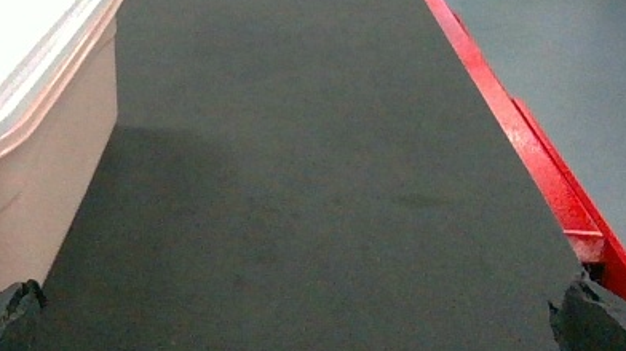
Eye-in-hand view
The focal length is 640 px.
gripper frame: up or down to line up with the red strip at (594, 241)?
down
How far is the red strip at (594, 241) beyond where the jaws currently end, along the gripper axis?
11.7 inches
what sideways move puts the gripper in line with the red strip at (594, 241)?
right 9.7 inches
